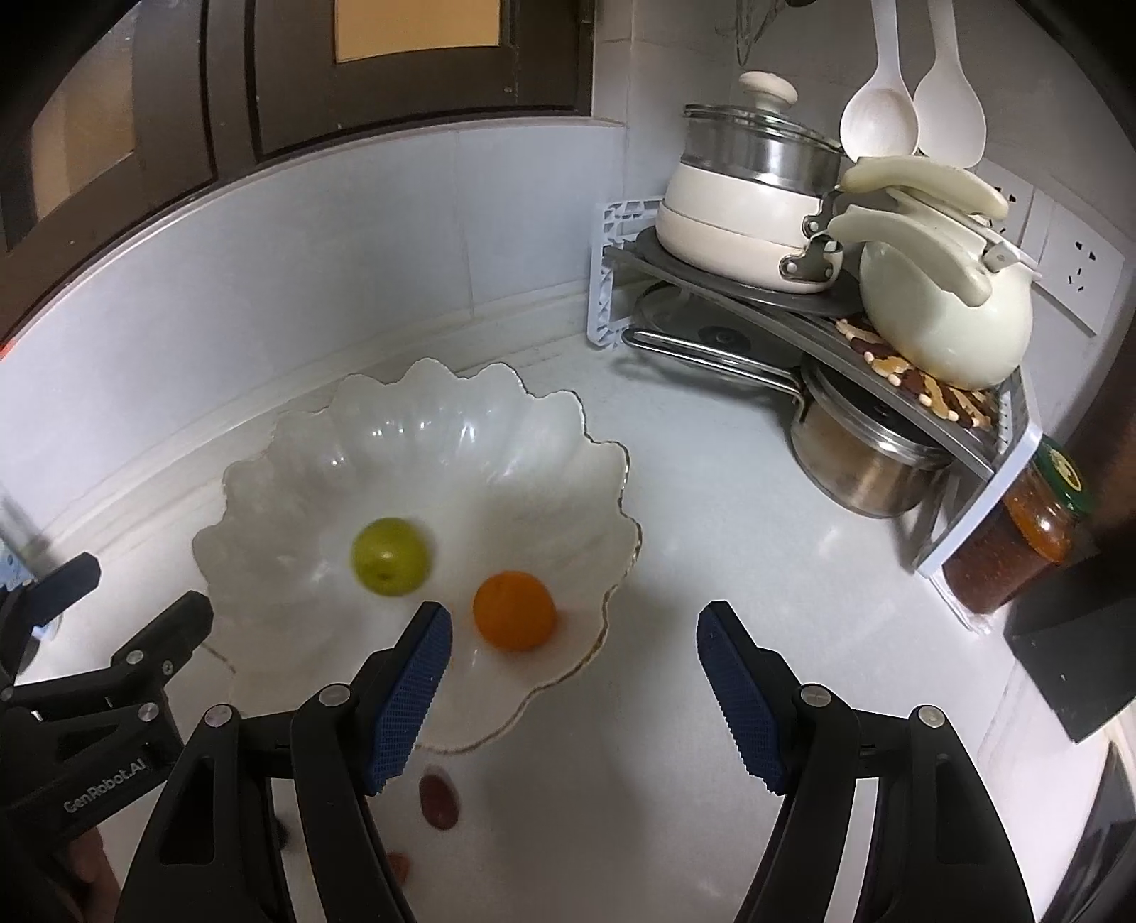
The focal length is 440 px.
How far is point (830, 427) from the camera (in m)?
0.299
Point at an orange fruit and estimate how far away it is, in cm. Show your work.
Pixel: (515, 610)
Endpoints: (495, 574), (532, 648)
Apparent size = √((532 − 495)² + (648 − 574)²) = 83 px
Actual size ≈ 4.4 cm
Distance from the camera = focal length × actual size ÷ apparent size = 440 × 4.4 ÷ 83 = 23.3 cm
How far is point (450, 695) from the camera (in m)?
0.212
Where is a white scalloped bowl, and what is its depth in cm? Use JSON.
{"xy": [495, 469], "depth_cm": 31.7}
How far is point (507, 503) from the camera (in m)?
0.304
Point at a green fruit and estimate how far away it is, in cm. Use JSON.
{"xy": [388, 552], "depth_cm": 24.3}
